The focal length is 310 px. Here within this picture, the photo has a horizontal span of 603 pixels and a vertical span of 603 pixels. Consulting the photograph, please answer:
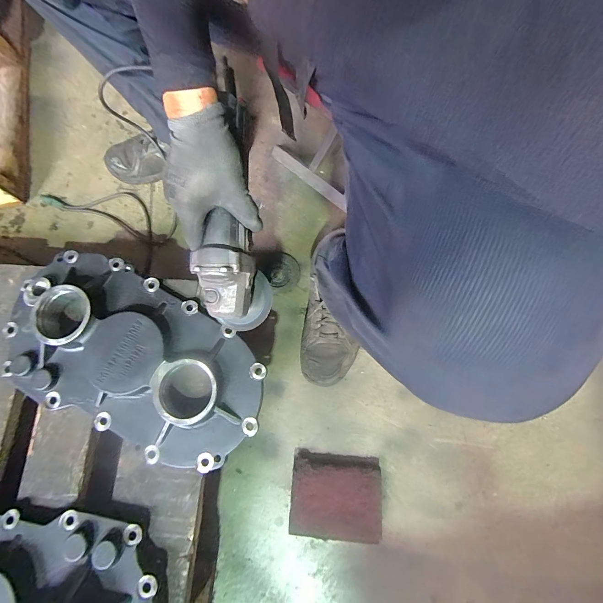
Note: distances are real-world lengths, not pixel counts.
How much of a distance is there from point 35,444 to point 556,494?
0.821 meters

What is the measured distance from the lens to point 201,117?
309mm

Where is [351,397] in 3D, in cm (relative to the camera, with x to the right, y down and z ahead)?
(9.2, 17.7, 57.9)

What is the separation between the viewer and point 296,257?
0.653 meters

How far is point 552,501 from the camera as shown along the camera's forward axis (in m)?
0.530

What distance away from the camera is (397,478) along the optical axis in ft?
1.790

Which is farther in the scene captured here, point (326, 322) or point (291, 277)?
point (291, 277)

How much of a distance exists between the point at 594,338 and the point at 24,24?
4.184 ft

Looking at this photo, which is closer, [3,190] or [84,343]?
[84,343]

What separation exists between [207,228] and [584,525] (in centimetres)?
74.9

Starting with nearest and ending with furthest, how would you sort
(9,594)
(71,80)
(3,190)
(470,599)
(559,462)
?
(9,594) → (470,599) → (559,462) → (3,190) → (71,80)

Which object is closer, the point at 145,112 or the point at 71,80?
the point at 145,112

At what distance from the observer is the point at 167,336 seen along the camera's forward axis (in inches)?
17.64

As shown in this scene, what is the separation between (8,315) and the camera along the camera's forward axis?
0.484 metres

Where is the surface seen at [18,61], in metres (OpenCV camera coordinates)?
(-0.673, -0.570, 0.749)

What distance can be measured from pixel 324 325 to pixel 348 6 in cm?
46.1

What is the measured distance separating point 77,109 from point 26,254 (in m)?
0.368

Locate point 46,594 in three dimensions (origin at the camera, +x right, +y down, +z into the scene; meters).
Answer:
(-0.301, 0.348, 0.373)

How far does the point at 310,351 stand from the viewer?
0.557 metres

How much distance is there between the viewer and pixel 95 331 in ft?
1.443

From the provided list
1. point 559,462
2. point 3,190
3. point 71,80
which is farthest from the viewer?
point 71,80

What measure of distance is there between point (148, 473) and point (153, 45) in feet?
1.619

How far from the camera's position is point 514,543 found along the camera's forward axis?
514mm
